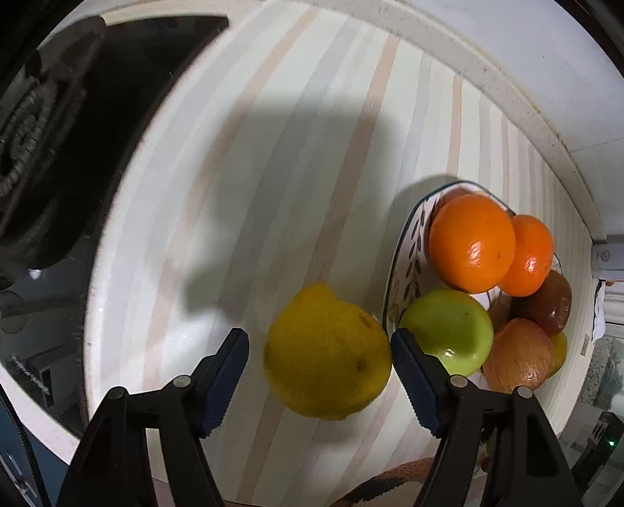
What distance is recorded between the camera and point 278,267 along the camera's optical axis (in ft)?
0.465

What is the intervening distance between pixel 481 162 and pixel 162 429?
27.7cm

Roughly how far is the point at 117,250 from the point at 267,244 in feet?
0.324

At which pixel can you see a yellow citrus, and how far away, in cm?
(328, 355), 9.2 cm

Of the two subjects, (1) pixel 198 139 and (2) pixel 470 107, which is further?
(2) pixel 470 107

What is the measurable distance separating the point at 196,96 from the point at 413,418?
295 mm

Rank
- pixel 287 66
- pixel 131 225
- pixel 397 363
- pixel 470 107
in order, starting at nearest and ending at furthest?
pixel 397 363 → pixel 131 225 → pixel 287 66 → pixel 470 107

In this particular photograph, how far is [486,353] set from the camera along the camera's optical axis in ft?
0.337

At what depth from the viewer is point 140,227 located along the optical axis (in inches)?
4.91

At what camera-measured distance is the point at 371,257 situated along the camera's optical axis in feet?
0.504

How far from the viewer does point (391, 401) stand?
0.502ft

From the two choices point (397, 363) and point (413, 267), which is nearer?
point (397, 363)

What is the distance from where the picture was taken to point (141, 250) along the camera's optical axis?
125 millimetres

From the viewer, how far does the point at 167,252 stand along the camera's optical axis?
5.05 inches

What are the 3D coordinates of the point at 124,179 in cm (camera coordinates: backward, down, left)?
(-12.2, -5.0, 12.2)

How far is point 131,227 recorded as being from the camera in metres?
0.123

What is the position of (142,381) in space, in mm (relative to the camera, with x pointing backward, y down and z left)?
(-119, 82, 113)

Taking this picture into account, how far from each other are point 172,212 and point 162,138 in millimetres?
54
